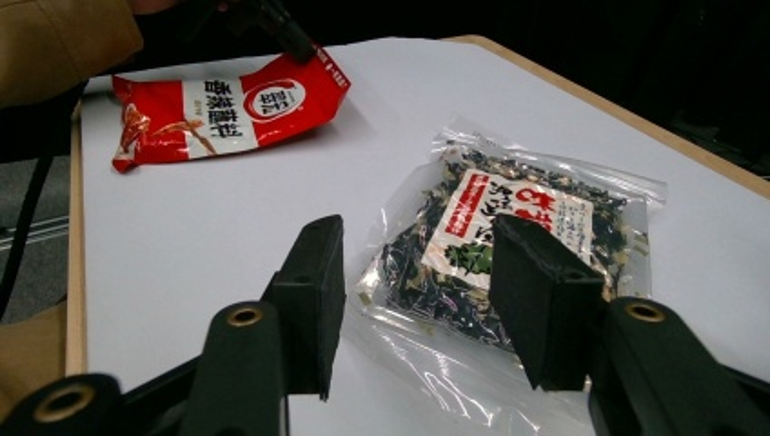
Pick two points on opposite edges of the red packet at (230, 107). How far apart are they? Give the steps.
True span ≈ 20.5 cm
Endpoints: (123, 123), (346, 90)
Apparent span = sqrt((346 - 123)^2 + (123 - 90)^2) = 225 px
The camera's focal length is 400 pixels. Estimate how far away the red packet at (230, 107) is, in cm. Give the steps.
Distance = focal length * true span / apparent span = 400 * 20.5 / 225 = 36.4 cm
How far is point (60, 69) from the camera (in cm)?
36.2
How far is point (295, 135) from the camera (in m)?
0.37
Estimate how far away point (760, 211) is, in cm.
32.6
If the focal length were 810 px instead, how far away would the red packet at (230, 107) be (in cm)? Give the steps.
Distance = focal length * true span / apparent span = 810 * 20.5 / 225 = 73.8 cm
